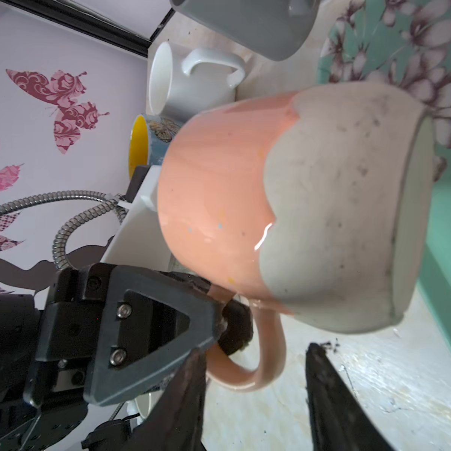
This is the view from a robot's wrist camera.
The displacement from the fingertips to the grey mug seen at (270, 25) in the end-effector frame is 18mm right, 126mm up and 205mm forward.
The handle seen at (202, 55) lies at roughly 265mm from the camera.
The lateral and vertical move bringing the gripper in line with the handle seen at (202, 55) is 49mm left and 107mm up.
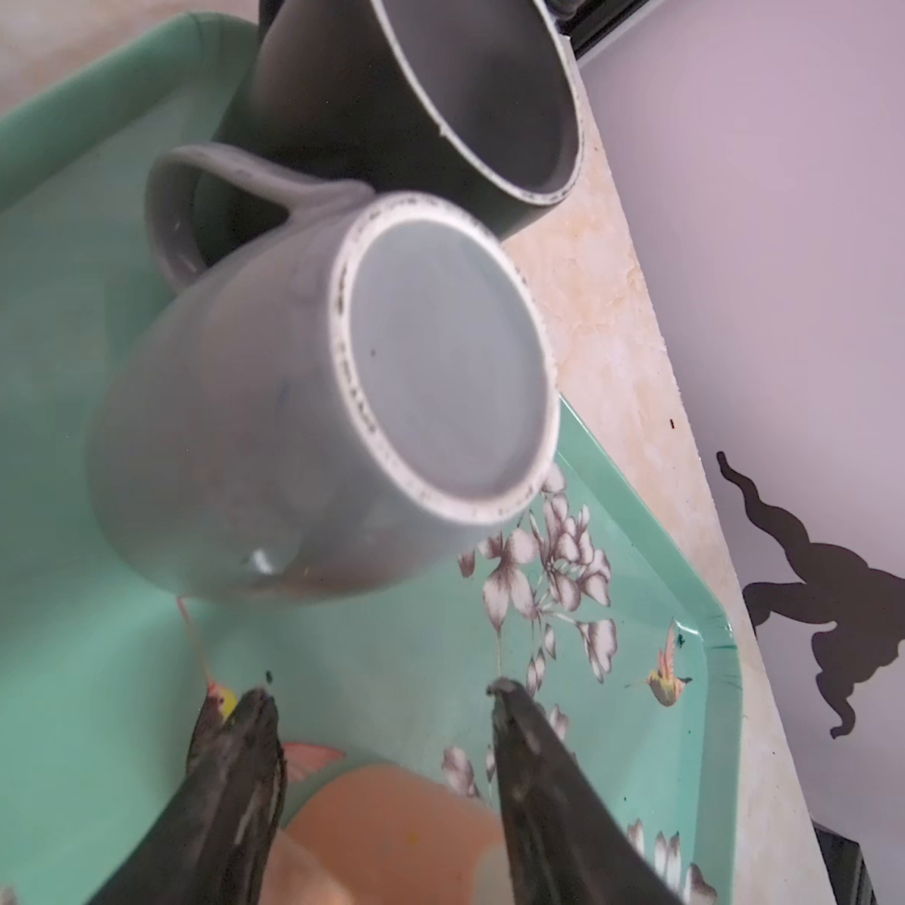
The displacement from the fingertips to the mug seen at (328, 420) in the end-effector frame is 7mm left, 56mm up and 4mm forward.
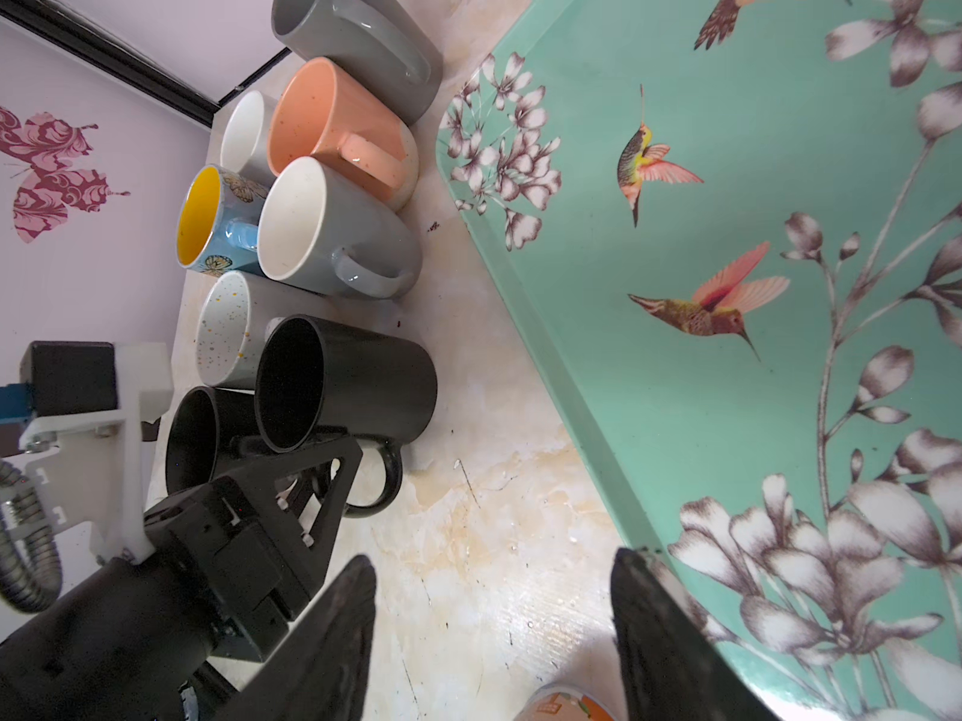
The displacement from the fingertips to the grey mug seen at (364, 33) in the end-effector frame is 86mm left, 142mm up and 294mm forward.
